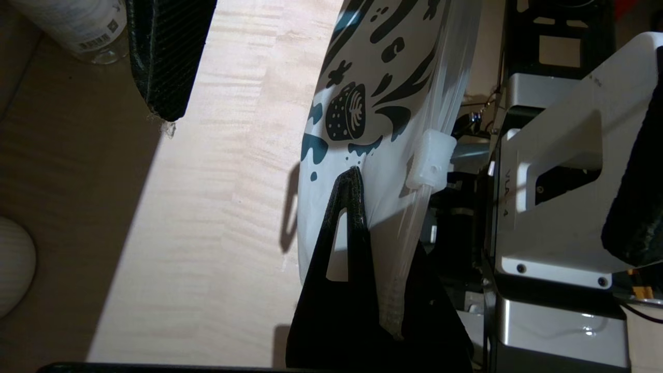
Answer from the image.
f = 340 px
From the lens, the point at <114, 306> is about 0.268 m away.
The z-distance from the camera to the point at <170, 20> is 0.071 m.
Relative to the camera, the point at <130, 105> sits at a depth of 0.313 m.
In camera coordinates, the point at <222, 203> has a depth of 0.290 m.
